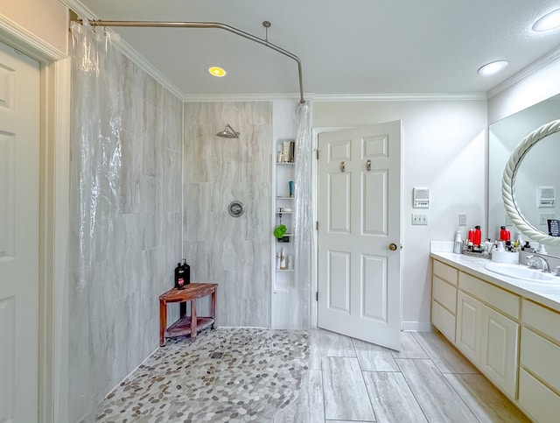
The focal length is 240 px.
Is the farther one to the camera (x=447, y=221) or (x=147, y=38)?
(x=447, y=221)

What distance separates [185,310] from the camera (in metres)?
2.48

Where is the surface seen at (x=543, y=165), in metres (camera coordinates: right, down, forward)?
(2.07, -0.36, 1.85)

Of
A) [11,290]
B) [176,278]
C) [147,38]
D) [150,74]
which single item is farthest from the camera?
[176,278]

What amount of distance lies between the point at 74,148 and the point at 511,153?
3.23 metres

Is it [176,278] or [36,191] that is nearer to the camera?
[36,191]

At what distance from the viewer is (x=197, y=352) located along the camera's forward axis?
2.04 m

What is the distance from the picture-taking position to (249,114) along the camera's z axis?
8.01ft

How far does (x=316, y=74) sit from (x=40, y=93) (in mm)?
1841

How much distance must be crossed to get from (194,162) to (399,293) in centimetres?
232

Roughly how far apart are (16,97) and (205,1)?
3.49 feet

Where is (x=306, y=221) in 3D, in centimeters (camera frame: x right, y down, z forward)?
(26, 10, 235)

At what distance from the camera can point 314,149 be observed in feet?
8.01

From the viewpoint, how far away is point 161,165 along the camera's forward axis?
2.11 metres

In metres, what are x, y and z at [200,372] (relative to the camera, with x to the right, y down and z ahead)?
(-0.60, 1.21, 1.78)

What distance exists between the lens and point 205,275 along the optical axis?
8.08 ft

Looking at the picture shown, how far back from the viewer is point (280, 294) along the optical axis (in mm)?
2430

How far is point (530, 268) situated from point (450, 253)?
578mm

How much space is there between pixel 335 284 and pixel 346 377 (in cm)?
79

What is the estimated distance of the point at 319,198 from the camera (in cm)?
244

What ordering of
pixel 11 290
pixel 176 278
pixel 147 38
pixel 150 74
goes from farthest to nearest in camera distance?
1. pixel 176 278
2. pixel 150 74
3. pixel 147 38
4. pixel 11 290

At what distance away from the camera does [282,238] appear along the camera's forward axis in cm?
244

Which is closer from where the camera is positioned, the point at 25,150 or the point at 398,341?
the point at 25,150
